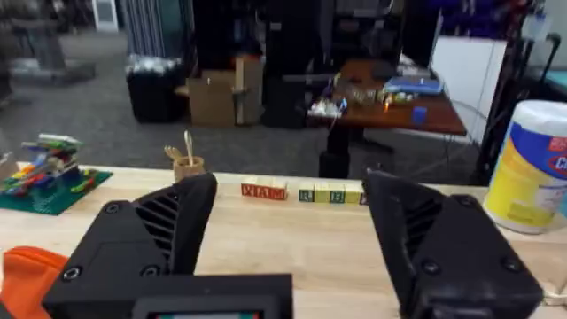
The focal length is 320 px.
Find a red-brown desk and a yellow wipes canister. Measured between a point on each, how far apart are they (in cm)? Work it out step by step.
Red-brown desk: pixel (384, 116), depth ≈ 145.2 cm
Yellow wipes canister: pixel (536, 168), depth ≈ 51.4 cm
Difference in the image plane ≈ 19.8 cm
Depth difference = 145.2 - 51.4 = 93.8 cm
Total distance = √(difference in the image plane² + depth difference²) = √(19.8² + 93.8²) = 95.9 cm
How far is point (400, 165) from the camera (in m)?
2.680
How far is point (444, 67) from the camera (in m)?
2.813
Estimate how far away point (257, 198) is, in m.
0.651
